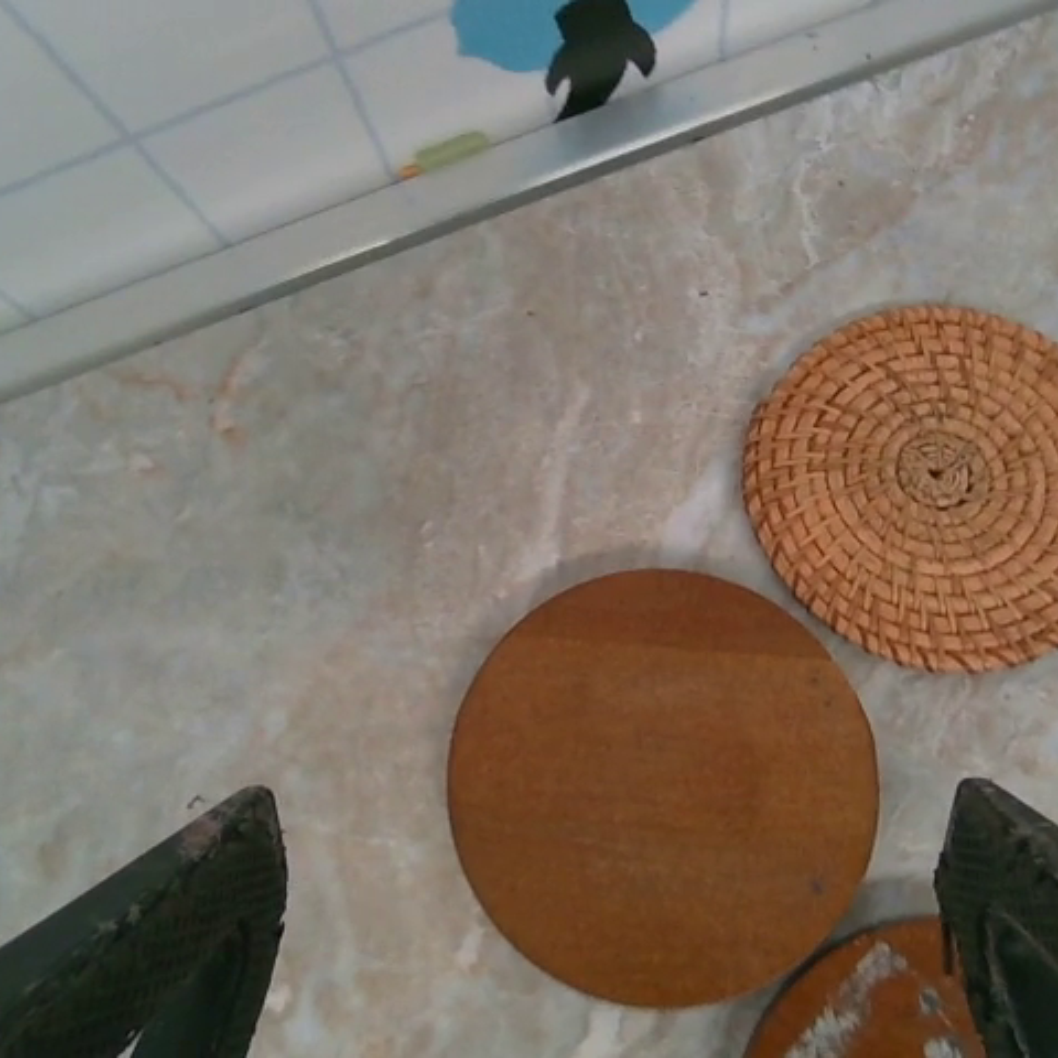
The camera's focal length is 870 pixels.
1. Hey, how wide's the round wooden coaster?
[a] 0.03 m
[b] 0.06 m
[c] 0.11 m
c
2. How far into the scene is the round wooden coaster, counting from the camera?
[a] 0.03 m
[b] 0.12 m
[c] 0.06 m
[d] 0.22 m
d
